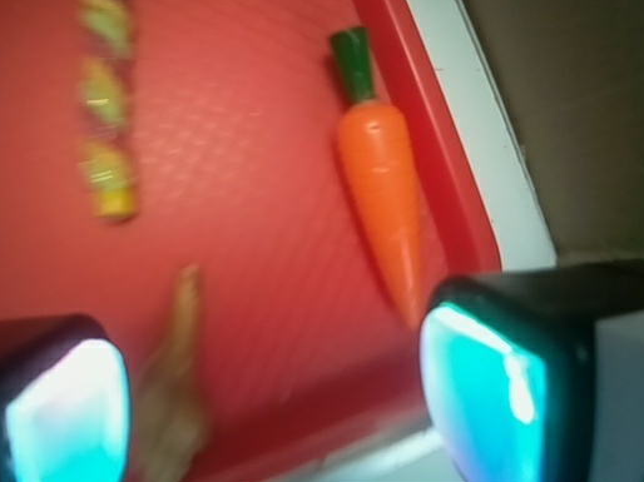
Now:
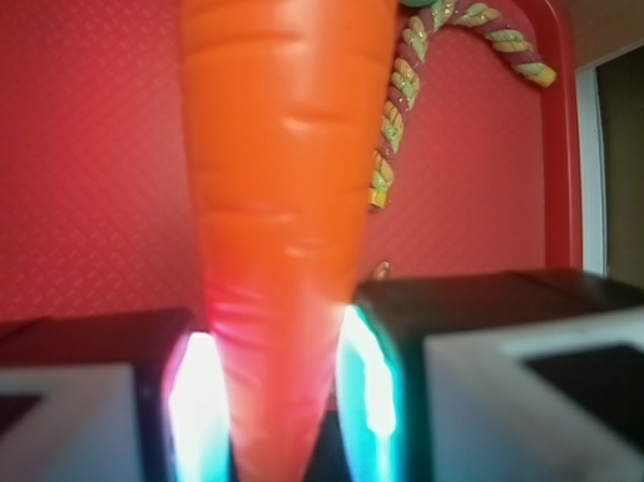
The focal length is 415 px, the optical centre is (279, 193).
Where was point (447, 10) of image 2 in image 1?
out of view
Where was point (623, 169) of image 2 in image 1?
[490, 5]
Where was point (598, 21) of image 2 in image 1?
out of view
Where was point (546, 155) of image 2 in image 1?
[370, 32]
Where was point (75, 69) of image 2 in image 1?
out of view
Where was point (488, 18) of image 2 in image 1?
out of view
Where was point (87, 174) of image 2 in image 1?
out of view
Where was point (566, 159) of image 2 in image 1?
[394, 25]
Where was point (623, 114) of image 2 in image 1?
out of view
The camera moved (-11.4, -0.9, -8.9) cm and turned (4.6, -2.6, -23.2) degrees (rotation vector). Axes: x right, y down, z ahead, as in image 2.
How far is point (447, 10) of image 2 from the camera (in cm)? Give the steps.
Same point in image 1: out of view, so can't triangulate
Depth by eye: about 26.9 cm
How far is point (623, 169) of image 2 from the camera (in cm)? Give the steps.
Same point in image 1: (490, 5)
Lens distortion: too large to triangulate
Depth by eye: about 28.3 cm
